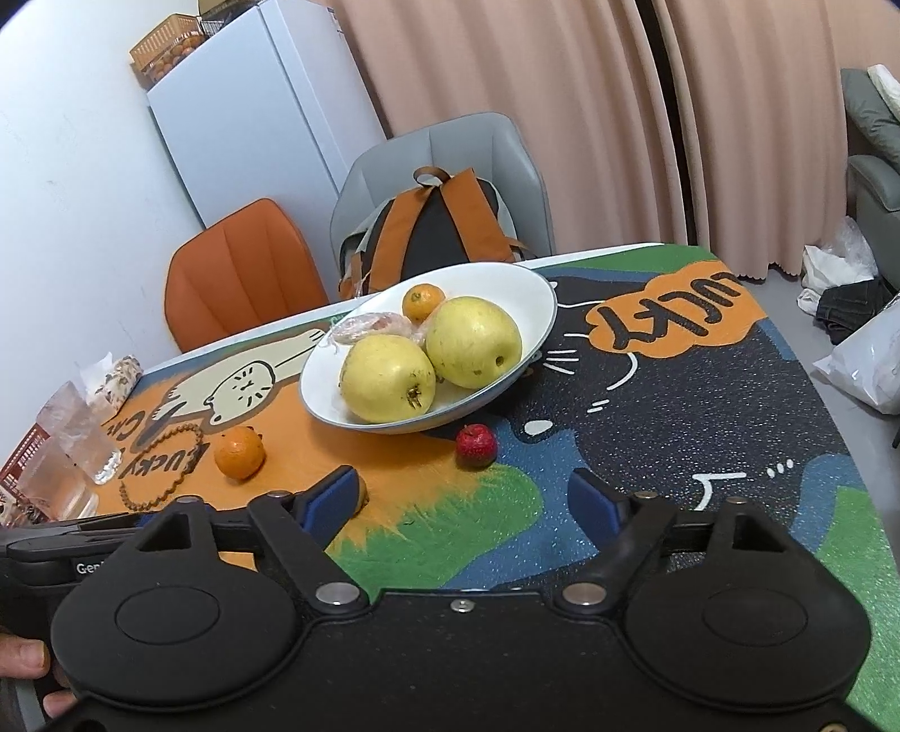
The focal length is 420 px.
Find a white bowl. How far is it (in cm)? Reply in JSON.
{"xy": [520, 290], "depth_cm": 33.2}
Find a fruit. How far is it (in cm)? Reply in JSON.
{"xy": [386, 382], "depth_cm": 24.5}
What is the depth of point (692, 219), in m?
1.33
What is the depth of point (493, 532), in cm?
20.6
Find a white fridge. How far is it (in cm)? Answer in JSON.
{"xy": [267, 112], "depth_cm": 87.2}
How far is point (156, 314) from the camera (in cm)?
93.0
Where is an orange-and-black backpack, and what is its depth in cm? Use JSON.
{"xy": [457, 219], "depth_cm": 67.6}
